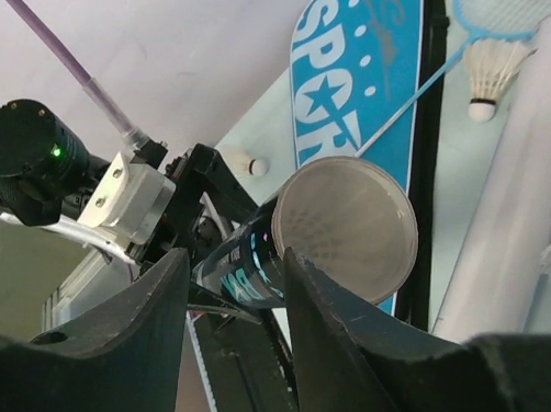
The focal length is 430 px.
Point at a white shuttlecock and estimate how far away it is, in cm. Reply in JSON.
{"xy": [485, 69], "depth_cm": 46.1}
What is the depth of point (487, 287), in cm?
36.4
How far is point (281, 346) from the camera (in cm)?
55.3
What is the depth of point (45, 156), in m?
0.28
